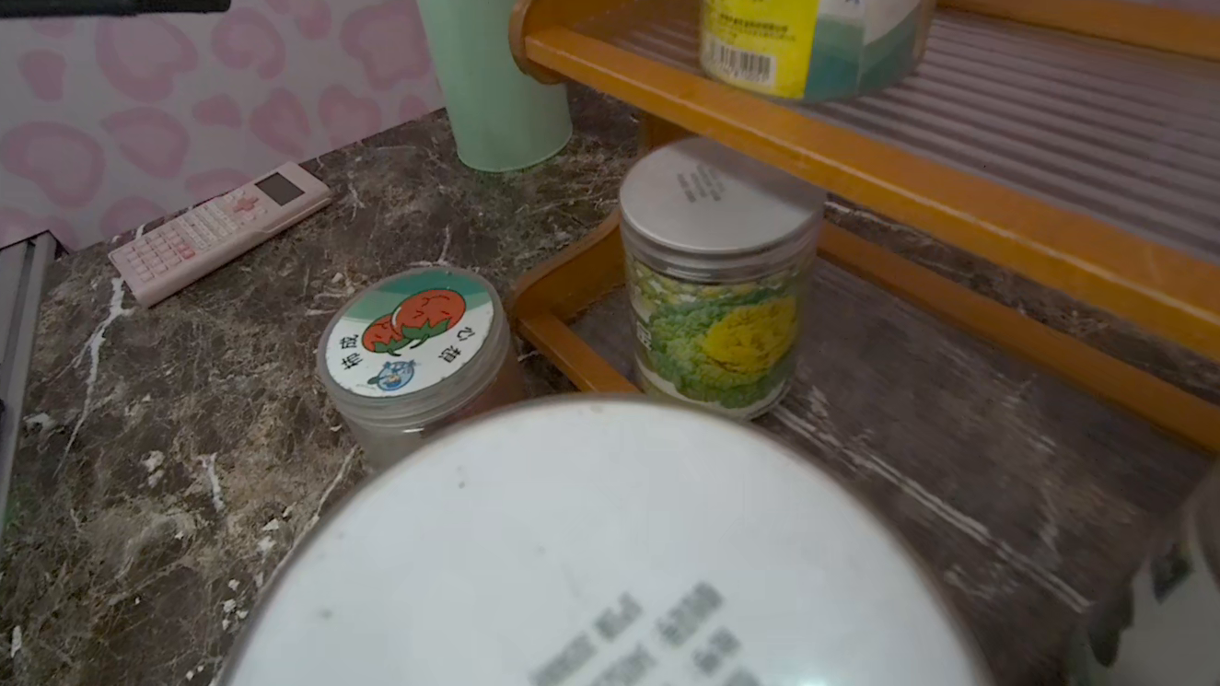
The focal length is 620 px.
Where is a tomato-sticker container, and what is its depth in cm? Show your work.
Position in the image: (415, 354)
Opposite edges: (331, 399), (505, 314)
Size in pixels = √((505 - 331)² + (399 - 314)²) = 194 px
Physical size ≈ 8.1 cm
Depth = focal length · physical size / size in pixels = 620 · 8.1 / 194 = 25.9 cm
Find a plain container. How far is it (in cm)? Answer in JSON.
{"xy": [507, 112], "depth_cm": 49.6}
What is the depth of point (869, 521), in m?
0.084
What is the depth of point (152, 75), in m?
0.550
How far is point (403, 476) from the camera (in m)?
0.086
